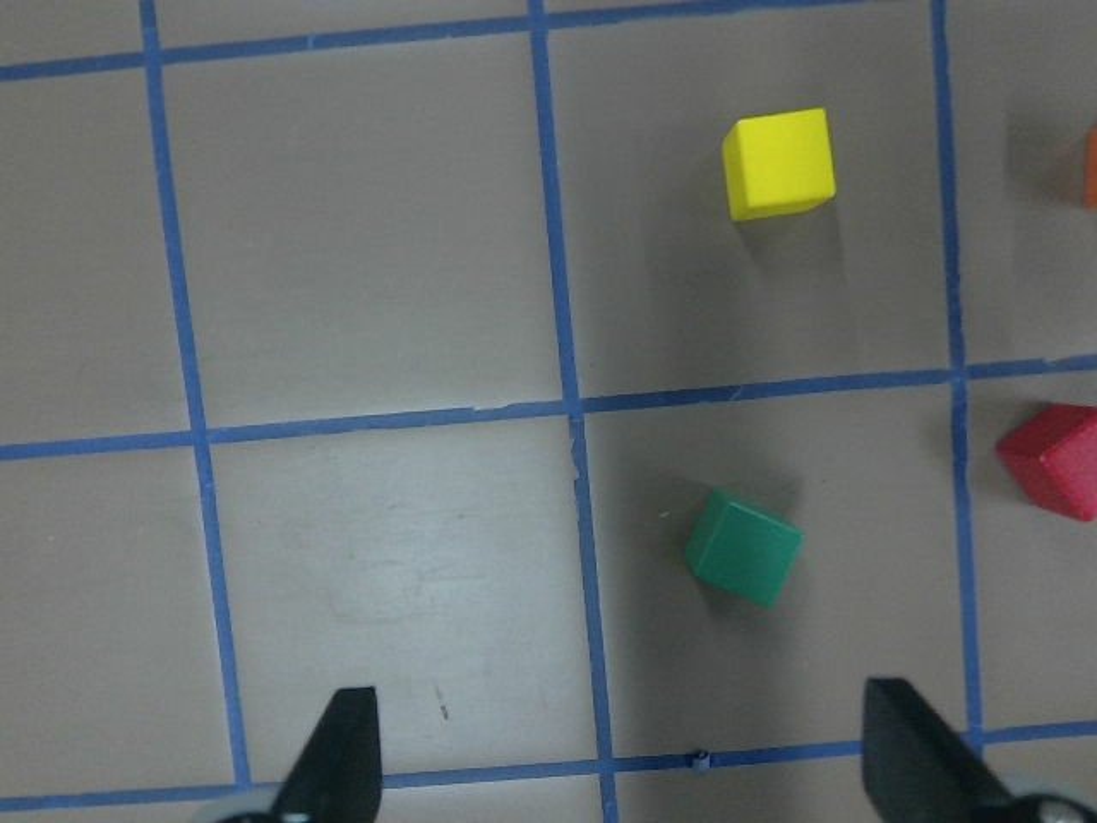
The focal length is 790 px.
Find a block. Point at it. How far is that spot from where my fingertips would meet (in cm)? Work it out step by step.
Where the fingertips would meet: pixel (614, 699), depth ~ 16.0 cm
Block: pixel (779, 163), depth ~ 43.9 cm
Ahead = object depth - fingertip depth = 43.9 - 16.0 = 27.9 cm
Right of the fingertips ~ 11.2 cm
Down from the fingertips ~ -19.6 cm
Distance = sqrt(ahead**2 + right**2 + down**2) = sqrt(27.9**2 + 11.2**2 + (-19.6)**2) = 35.9 cm
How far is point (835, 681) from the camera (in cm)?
51.5
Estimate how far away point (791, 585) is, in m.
0.51
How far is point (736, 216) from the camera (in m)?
0.48
